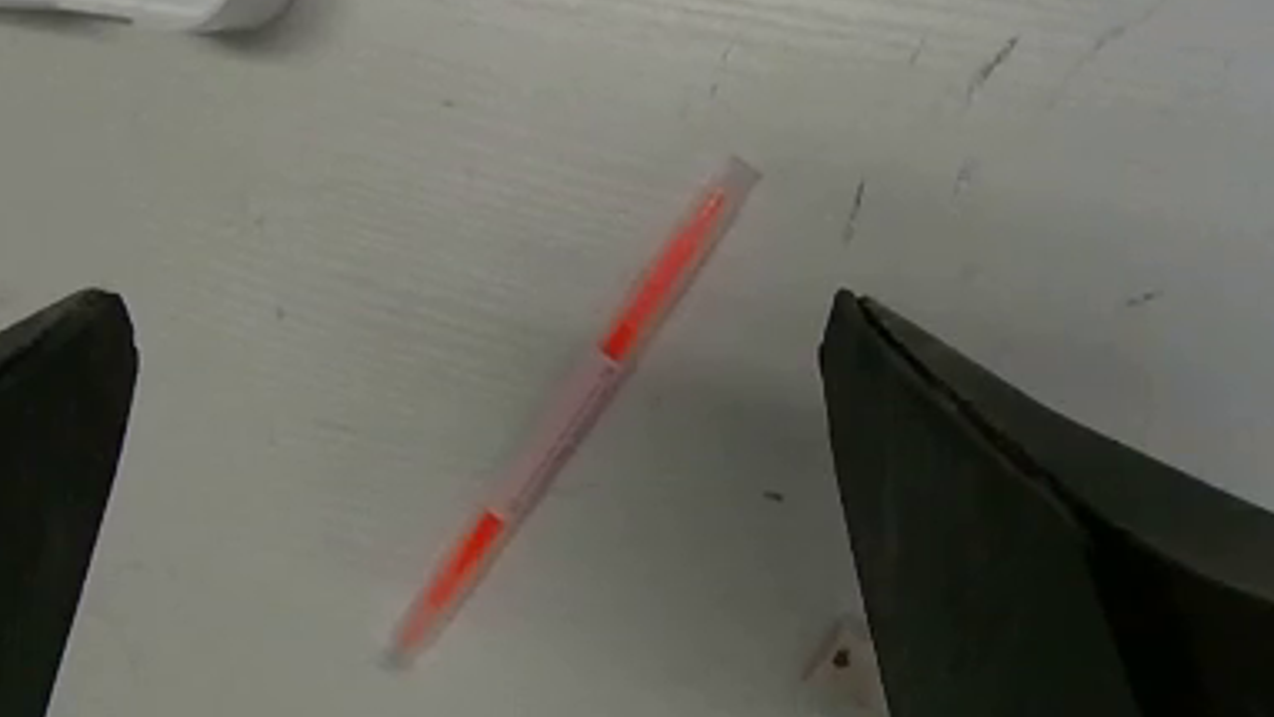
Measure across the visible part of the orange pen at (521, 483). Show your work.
Actual size ≈ 15.3 cm
Endpoints: (393, 663), (746, 169)
Size in the image = √((746 − 393)² + (663 − 169)²) = 607 px
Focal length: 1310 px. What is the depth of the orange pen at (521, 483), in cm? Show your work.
Distance = focal length × actual size ÷ size in the image = 1310 × 15.3 ÷ 607 = 33.0 cm
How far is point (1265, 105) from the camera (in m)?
0.273
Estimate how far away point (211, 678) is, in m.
0.341
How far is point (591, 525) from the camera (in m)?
0.314
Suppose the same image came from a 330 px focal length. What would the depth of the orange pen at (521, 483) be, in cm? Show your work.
Distance = focal length × actual size ÷ size in the image = 330 × 15.3 ÷ 607 = 8.3 cm
